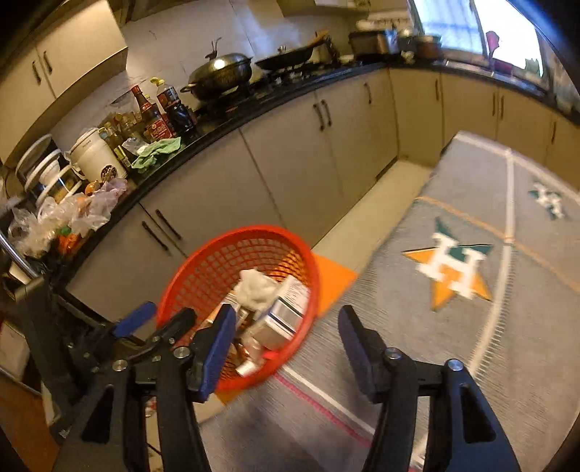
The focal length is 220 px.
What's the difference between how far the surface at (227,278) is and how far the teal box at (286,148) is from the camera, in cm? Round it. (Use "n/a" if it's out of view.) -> n/a
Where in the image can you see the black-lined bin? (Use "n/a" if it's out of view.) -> n/a
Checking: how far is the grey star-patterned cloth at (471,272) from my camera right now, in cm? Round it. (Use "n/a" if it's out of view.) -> 16 cm
